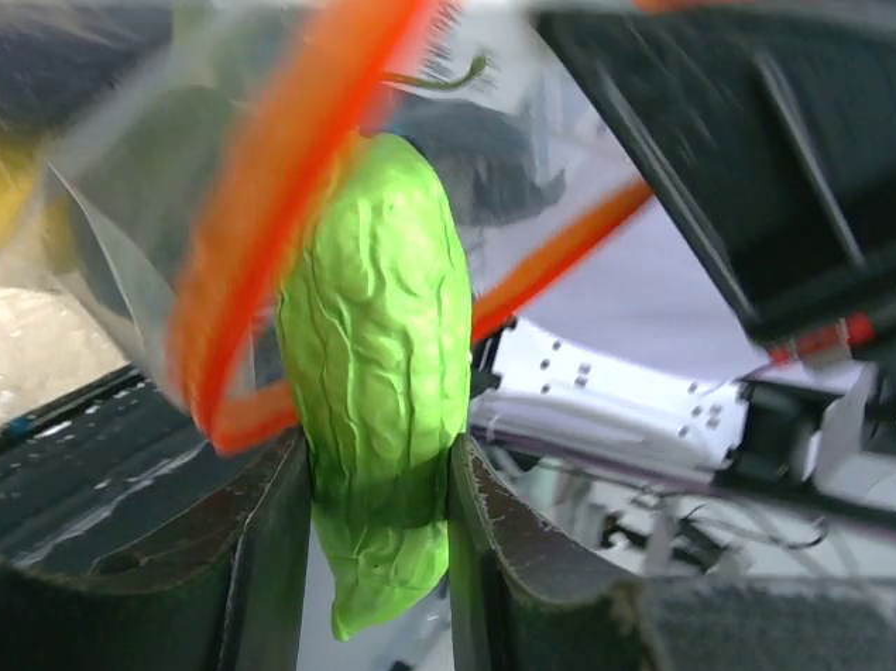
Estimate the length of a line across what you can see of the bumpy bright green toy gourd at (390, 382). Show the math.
Actual span ≈ 3.7 cm
Edges: (295, 401), (470, 368)
Span in pixels = sqrt((470 - 295)^2 + (401 - 368)^2) = 178 px
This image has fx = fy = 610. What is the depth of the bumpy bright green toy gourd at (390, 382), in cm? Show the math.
Distance = focal length * actual span / span in pixels = 610 * 3.7 / 178 = 12.7 cm
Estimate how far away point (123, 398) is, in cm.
36.3
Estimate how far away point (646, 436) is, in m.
0.454
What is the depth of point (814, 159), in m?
0.112
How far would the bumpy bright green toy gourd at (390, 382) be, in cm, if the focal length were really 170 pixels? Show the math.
Distance = focal length * actual span / span in pixels = 170 * 3.7 / 178 = 3.5 cm
